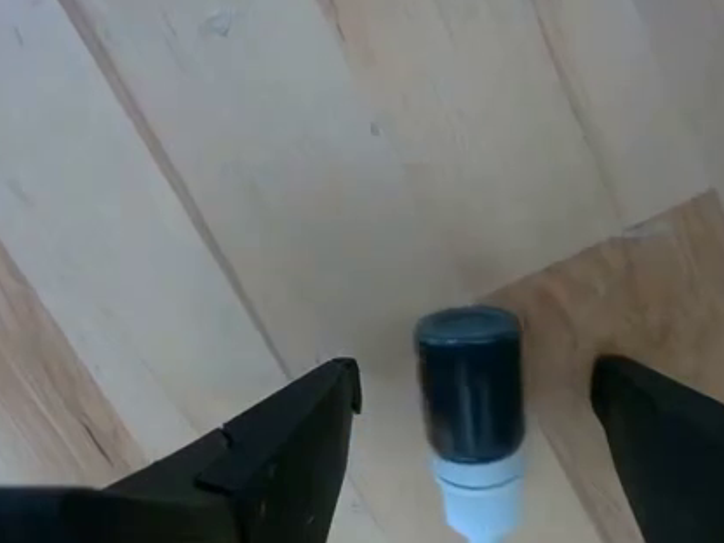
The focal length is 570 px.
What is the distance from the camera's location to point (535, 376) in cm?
8.9

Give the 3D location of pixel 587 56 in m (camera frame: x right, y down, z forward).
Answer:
(0.030, -0.029, 0.073)

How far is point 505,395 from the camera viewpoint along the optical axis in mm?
87

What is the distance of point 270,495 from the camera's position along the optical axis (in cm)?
6.7

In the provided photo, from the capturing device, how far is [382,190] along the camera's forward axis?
8.6cm

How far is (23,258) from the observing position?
108mm

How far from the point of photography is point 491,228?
0.084 meters

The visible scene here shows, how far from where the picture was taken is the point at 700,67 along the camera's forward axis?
0.070 meters

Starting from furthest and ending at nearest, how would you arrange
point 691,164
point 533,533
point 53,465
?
point 53,465 > point 533,533 > point 691,164

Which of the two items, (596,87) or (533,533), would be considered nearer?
(596,87)

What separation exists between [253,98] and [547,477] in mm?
79

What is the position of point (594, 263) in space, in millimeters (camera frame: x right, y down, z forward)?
(35, -1, 81)

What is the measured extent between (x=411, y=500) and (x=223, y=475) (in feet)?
0.162

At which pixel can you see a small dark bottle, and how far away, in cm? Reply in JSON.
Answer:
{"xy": [469, 402], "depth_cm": 8.7}

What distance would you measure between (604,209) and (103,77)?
7.9 centimetres

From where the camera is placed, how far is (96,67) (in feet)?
0.304

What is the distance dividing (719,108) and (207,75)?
0.240 feet

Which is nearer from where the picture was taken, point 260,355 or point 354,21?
point 354,21
